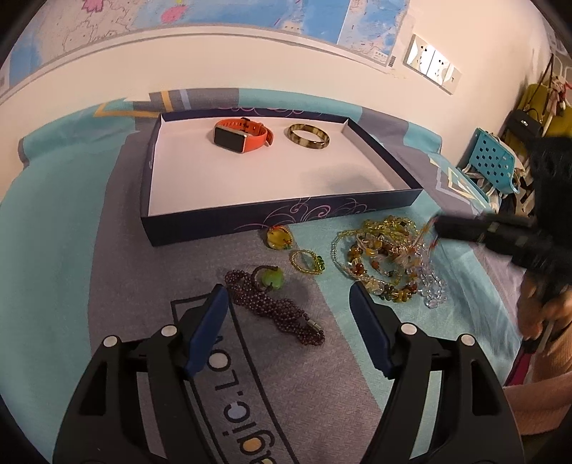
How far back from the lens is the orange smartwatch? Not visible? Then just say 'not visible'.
Close to 0.217 metres.
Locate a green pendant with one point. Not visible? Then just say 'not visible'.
column 272, row 278
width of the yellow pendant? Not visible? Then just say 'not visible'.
Just about 0.021 metres.
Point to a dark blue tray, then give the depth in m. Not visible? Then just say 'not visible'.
column 214, row 224, 0.150 metres
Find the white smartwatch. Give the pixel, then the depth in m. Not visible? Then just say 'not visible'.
not visible
